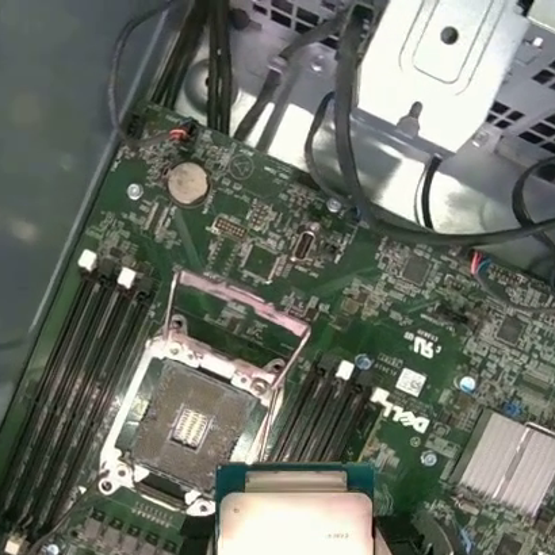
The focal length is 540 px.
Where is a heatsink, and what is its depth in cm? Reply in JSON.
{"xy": [512, 460], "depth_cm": 27.3}
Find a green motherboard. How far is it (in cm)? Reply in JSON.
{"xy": [446, 359], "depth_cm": 27.9}
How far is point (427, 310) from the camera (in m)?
0.277
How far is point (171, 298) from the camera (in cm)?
27.7
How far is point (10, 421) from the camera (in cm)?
28.1
